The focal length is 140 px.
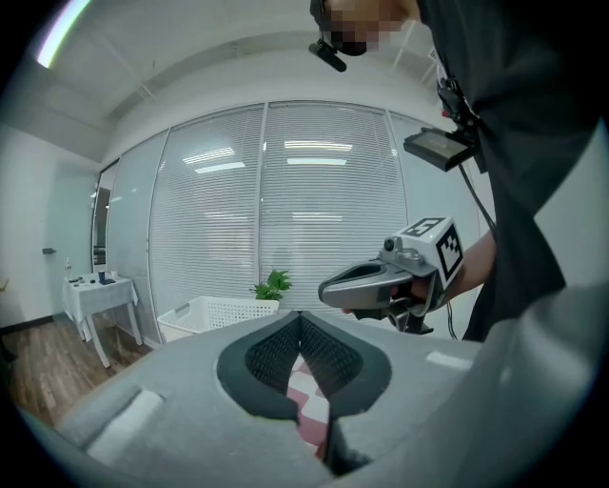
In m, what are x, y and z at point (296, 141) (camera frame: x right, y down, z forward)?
(-0.044, -0.755, 0.945)

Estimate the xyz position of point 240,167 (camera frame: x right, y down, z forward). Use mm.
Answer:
(-458, -557, 944)

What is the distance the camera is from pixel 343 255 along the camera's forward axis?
0.926 meters

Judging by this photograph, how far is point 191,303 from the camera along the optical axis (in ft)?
1.472

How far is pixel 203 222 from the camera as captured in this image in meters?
0.943

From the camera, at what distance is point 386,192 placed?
929mm

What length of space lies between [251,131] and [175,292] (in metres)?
1.466

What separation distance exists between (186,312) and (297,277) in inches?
25.38

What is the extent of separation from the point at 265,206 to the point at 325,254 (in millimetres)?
520

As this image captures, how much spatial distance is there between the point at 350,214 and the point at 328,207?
0.514ft

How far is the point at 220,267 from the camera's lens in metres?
0.935

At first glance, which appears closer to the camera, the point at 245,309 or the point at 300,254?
the point at 245,309

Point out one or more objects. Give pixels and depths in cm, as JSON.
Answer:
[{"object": "basket", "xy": [214, 314], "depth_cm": 50.7}, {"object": "potted plant", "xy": [274, 283], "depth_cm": 77.8}]

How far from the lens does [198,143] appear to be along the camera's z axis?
96.0 centimetres

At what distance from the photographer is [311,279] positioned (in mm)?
926

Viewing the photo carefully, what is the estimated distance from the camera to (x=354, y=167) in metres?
0.935

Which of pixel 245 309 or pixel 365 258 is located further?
pixel 365 258
